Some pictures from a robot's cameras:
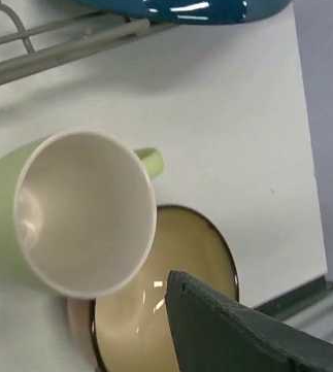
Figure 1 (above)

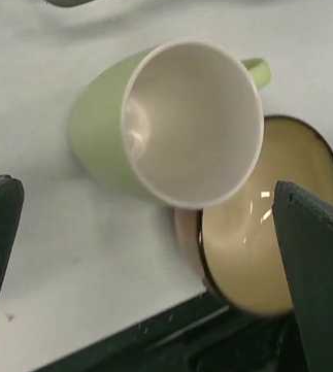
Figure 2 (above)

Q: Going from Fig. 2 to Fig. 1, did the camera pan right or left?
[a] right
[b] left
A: [a] right
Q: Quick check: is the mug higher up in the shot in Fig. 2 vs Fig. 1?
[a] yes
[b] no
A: [a] yes
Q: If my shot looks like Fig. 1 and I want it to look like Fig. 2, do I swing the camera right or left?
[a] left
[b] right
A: [a] left
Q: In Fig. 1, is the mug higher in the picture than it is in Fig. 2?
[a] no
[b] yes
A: [a] no
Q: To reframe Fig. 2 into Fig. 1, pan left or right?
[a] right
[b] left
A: [a] right
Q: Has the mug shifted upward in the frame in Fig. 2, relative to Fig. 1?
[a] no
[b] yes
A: [b] yes
